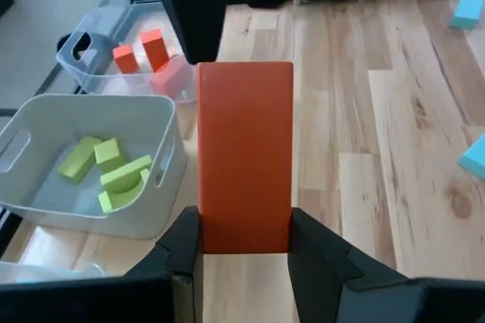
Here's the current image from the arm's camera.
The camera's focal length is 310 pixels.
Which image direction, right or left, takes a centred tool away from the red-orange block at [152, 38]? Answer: right
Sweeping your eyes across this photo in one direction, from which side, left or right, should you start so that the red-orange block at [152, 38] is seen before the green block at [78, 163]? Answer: right
